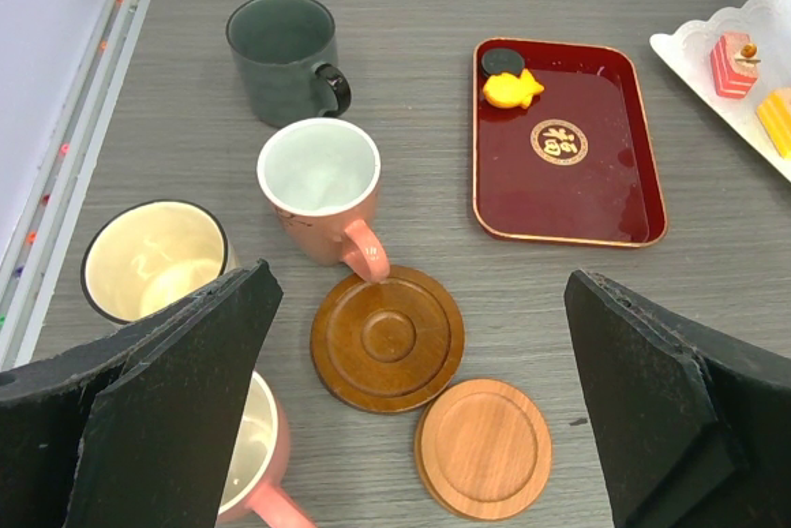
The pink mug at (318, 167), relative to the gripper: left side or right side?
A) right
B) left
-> B
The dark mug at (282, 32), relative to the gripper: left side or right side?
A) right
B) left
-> B
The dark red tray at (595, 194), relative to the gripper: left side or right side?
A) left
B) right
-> B
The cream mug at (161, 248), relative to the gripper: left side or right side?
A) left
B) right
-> A
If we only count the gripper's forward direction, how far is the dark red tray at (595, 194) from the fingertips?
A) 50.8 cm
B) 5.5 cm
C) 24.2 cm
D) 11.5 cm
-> C
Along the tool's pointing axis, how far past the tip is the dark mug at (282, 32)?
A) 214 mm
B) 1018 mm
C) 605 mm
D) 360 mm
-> D
